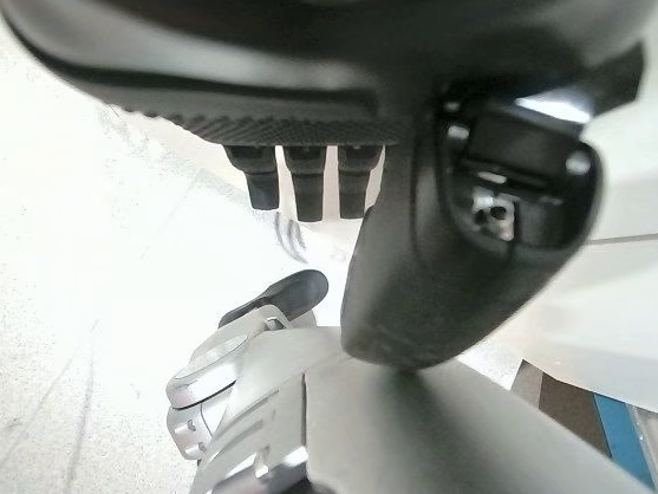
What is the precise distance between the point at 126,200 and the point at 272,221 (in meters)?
0.24

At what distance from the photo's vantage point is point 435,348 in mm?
63

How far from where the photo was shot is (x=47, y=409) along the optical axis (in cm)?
58.4

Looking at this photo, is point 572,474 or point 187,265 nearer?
point 572,474

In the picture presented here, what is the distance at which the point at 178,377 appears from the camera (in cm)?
22.3

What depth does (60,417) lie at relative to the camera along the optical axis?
0.59 meters

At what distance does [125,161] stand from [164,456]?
0.51 meters

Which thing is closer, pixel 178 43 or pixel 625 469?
pixel 178 43

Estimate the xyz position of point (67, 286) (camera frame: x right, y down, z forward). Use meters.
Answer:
(-0.417, 0.064, 0.603)

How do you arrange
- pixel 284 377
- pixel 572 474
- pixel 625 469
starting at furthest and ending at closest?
pixel 625 469, pixel 284 377, pixel 572 474

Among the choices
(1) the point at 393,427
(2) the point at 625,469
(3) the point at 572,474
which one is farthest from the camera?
(2) the point at 625,469

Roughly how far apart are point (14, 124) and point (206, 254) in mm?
368

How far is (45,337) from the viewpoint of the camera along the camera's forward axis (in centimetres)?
59.0

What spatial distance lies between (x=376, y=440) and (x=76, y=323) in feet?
2.24

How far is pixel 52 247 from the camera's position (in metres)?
0.60

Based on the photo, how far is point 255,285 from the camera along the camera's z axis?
67.3cm

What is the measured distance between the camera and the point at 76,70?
0.05 meters

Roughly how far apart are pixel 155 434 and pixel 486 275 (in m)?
0.72

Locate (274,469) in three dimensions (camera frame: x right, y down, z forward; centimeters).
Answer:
(-1.1, 4.4, 7.1)

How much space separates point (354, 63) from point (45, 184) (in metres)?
0.74

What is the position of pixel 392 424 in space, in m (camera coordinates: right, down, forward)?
(0.012, 0.032, 0.064)

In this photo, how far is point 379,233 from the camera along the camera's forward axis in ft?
0.20

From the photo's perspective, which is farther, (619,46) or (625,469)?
(625,469)
